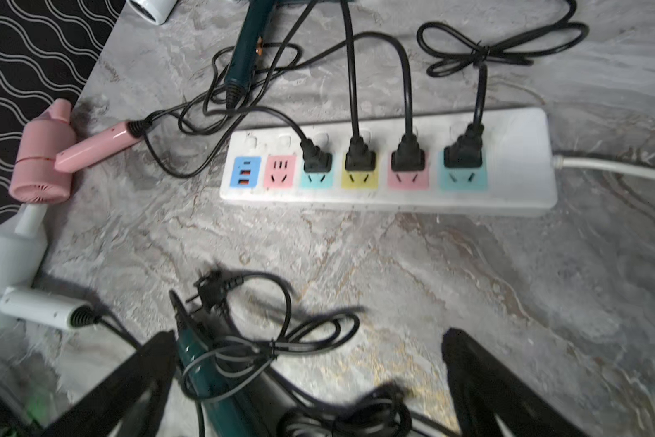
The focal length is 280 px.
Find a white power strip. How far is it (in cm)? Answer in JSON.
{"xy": [265, 179], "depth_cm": 29.1}
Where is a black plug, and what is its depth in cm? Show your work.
Pixel: (408, 155)
Opposite edges: (392, 152), (424, 152)
Apparent size = 424 - 392 = 32 px
True size ~ 2.8 cm
Depth = focal length * true size / apparent size = 280 * 2.8 / 32 = 24.5 cm
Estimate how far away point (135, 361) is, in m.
0.073
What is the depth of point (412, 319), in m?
0.234
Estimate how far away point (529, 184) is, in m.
0.209
